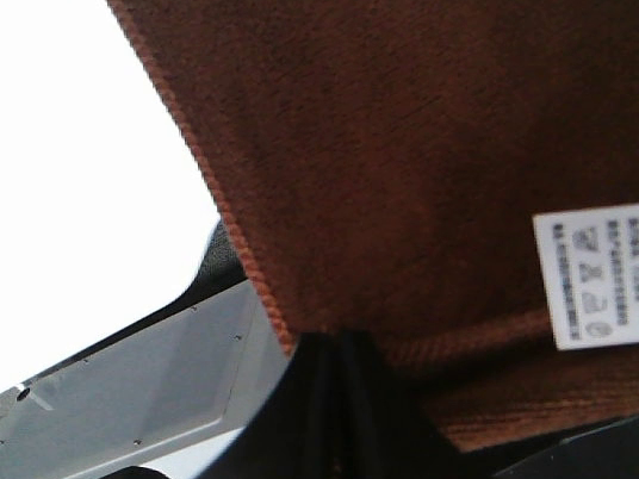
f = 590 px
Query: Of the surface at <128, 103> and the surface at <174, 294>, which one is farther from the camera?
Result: the surface at <174, 294>
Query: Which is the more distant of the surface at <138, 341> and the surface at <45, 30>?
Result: the surface at <138, 341>
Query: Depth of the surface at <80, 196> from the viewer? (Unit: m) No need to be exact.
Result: 0.23 meters
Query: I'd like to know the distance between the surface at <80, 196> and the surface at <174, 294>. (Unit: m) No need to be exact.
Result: 0.06 meters
